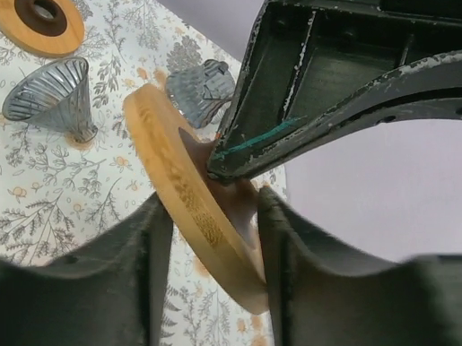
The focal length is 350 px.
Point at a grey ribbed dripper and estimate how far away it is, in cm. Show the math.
Pixel: (65, 75)
Endpoints: (1, 110), (88, 98)
Span in pixels = sqrt((88 - 1)**2 + (110 - 98)**2) = 88 px
Physical span ~ 9.9 cm
Distance = focal length * physical span / span in pixels = 350 * 9.9 / 88 = 39.4 cm
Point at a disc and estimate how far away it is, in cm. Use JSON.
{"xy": [33, 12], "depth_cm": 45.8}
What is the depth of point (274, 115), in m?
0.151
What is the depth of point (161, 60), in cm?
63.3
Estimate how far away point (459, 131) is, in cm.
58.0
